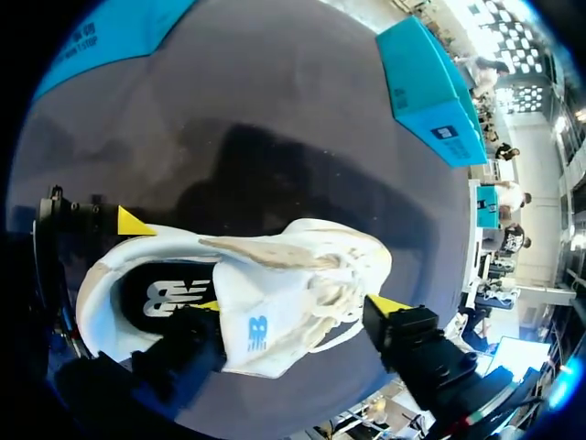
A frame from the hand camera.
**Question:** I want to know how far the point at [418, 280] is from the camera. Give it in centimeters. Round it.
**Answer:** 37

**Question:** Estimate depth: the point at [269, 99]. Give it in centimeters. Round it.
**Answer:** 18

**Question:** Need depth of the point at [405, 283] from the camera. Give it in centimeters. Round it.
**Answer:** 33

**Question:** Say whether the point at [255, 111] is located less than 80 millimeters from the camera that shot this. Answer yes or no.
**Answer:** No

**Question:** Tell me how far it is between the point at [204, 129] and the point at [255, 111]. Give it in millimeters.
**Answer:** 59

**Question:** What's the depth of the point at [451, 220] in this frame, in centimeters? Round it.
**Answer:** 48

